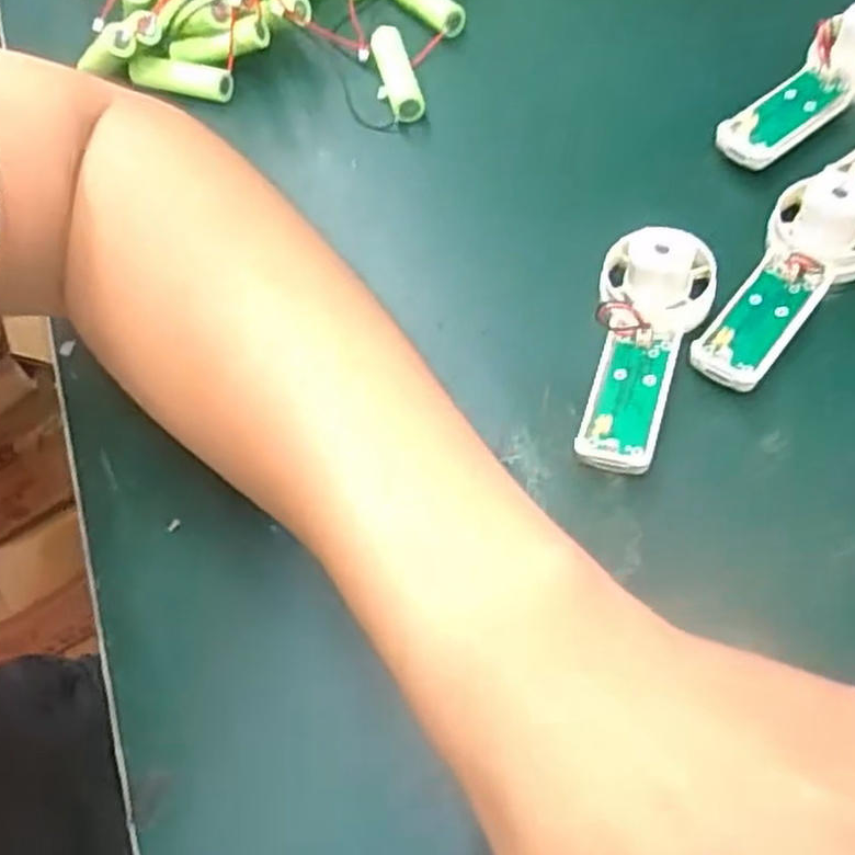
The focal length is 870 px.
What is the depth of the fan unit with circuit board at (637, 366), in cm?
29.3
